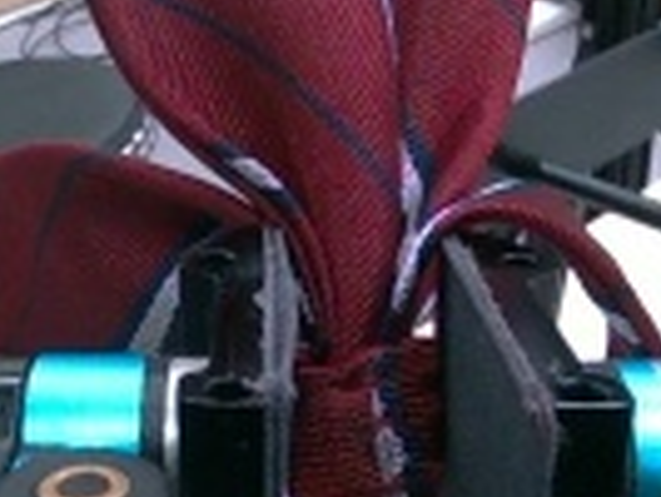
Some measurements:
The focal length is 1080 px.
**Question:** distance camera point (509, 176)
[m] No need to be exact. Just the number.
**Answer:** 0.20

**Question:** distance camera point (549, 424)
[m] No need to be exact. Just the number.
**Answer:** 0.08

**Question:** distance camera point (449, 156)
[m] No need to be exact. Just the number.
**Answer:** 0.10

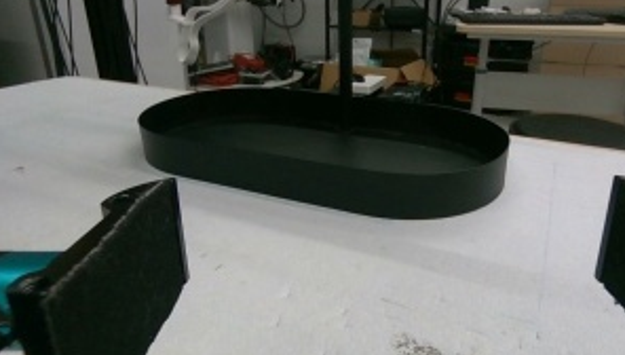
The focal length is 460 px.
**Question:** distance camera point (218, 330)
[m] No need to be exact. Just the number.
**Answer:** 0.19

**Question:** distance camera point (332, 94)
[m] No need to be exact. Just the number.
**Answer:** 0.43

**Question:** distance camera point (273, 172)
[m] No need to be exact. Just the number.
**Answer:** 0.30

